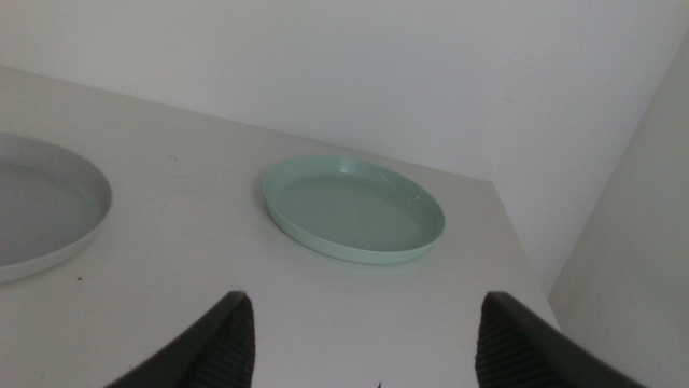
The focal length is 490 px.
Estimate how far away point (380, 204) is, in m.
0.532
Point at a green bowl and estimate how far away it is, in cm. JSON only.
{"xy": [354, 208], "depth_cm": 51.2}
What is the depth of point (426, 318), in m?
0.379
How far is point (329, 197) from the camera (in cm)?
52.0
